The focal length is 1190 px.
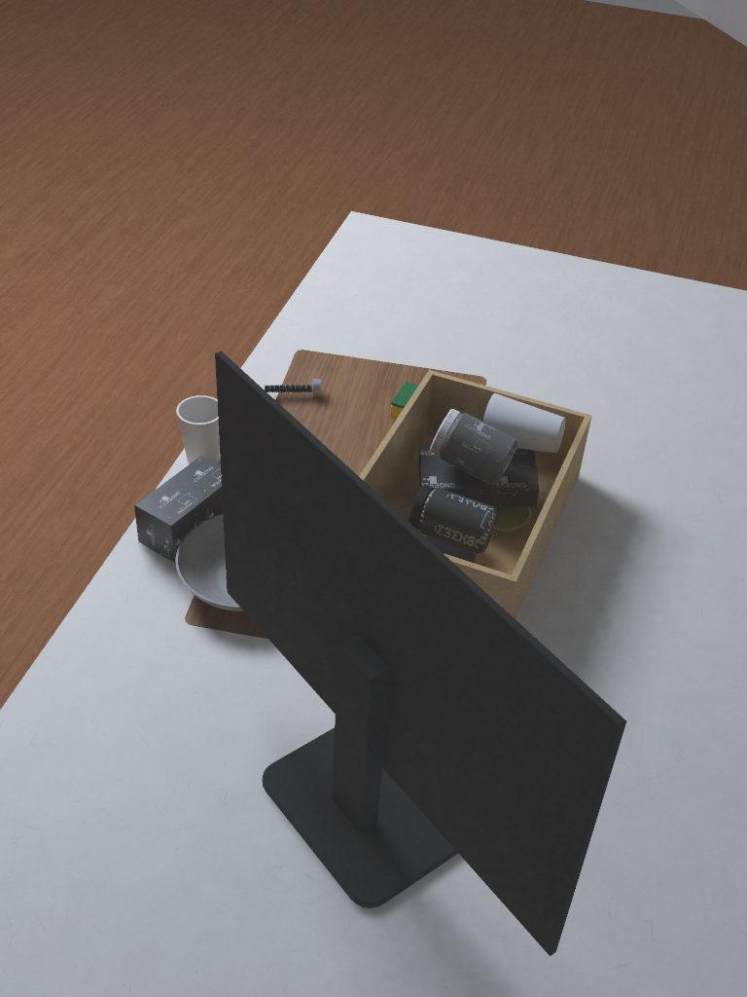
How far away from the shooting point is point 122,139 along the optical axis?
4.313 meters

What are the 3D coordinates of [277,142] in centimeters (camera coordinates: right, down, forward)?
(-35.1, -130.2, 435.4)

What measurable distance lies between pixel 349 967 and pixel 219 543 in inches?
25.27

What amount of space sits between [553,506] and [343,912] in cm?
63.7

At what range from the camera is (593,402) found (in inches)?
78.69

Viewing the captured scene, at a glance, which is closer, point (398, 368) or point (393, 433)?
point (393, 433)

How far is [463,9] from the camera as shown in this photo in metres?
5.453

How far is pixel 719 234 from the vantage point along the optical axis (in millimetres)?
4002

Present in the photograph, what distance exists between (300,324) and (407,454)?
42.8cm

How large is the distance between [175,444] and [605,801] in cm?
188.2

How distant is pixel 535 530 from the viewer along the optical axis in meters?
1.582

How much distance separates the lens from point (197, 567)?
1650mm

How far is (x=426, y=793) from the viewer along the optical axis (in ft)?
4.047

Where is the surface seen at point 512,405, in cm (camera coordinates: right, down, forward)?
(20.3, -13.6, 174.1)

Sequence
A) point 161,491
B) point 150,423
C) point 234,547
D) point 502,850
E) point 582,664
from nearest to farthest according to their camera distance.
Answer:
point 502,850 → point 234,547 → point 582,664 → point 161,491 → point 150,423

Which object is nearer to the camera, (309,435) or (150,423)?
(309,435)

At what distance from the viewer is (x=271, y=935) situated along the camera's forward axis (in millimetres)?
1268
